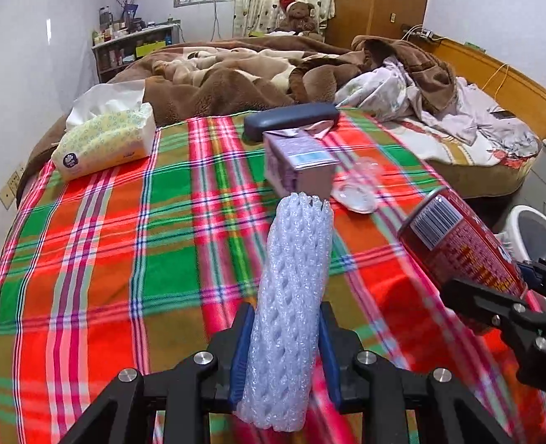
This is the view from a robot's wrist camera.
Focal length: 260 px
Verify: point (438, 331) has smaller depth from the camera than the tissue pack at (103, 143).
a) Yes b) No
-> a
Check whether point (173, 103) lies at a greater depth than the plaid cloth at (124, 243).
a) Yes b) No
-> a
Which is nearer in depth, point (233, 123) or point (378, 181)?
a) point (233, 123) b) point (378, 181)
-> b
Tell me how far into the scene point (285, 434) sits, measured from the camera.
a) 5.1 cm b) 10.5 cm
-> b
